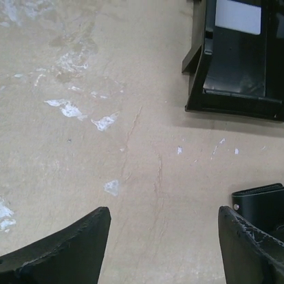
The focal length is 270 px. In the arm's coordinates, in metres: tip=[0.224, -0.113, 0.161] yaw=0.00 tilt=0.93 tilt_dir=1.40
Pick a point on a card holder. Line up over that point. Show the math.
Card holder: at (268, 205)
Spot straight below the gripper: (137, 199)
Offset right in the image ≈ 0.148 m
Offset up in the image ≈ -0.006 m
Image right, in the arm's axes = (cos(yaw), sin(yaw)) = (cos(0.00), sin(0.00)) = (1.000, 0.000)
Image up, in the arm's axes = (-sin(yaw), cos(yaw)) = (0.000, 1.000)
Move = offset right · image right + offset up · image up = 0.148 · (1.000, 0.000) + (-0.006) · (0.000, 1.000) = (0.148, -0.006) m
Goal = tip + move = (0.224, -0.113) + (0.148, -0.006) = (0.372, -0.119) m
Distance to move = √(0.148² + (-0.006)²) = 0.148 m
Lined up before moving (within 0.02 m)? 0.148 ≥ 0.02, so no
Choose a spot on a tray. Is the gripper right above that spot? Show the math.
Tray: at (250, 104)
Spot straight below the gripper: (137, 199)
Offset right in the image ≈ 0.114 m
Offset up in the image ≈ 0.103 m
Image right, in the arm's axes = (cos(yaw), sin(yaw)) = (cos(0.00), sin(0.00)) = (1.000, 0.000)
Image up, in the arm's axes = (-sin(yaw), cos(yaw)) = (0.000, 1.000)
Move = offset right · image right + offset up · image up = 0.114 · (1.000, 0.000) + 0.103 · (0.000, 1.000) = (0.114, 0.103) m
Goal = tip + move = (0.224, -0.113) + (0.114, 0.103) = (0.338, -0.010) m
Distance to move = √(0.114² + 0.103²) = 0.154 m
Lined up (within 0.02 m)? 0.154 ≥ 0.02, so no
